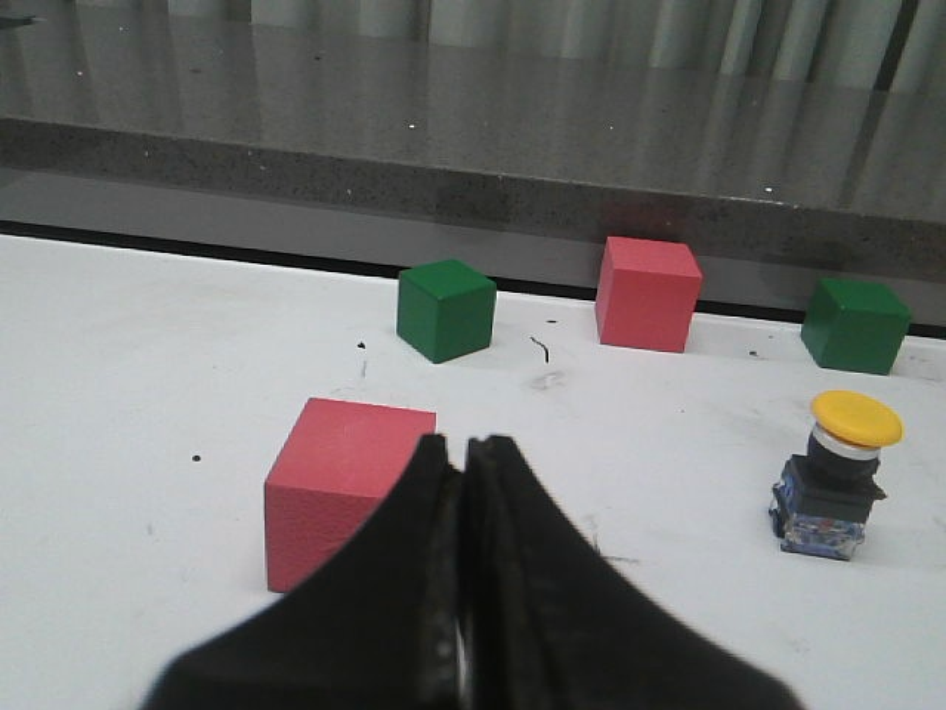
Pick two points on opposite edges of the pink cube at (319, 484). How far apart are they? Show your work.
Physical size: about 7.9 cm
Endpoints: (264, 560), (378, 405)
Apparent size = sqrt((378 - 264)^2 + (560 - 405)^2) = 192 px
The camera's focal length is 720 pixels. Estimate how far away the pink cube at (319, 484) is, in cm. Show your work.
Distance from the camera = focal length * physical size / apparent size = 720 * 7.9 / 192 = 29.6 cm
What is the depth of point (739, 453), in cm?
42.2
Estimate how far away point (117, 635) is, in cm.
28.4
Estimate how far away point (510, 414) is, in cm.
43.6
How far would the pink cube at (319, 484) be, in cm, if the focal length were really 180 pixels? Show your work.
Distance from the camera = focal length * physical size / apparent size = 180 * 7.9 / 192 = 7.4 cm
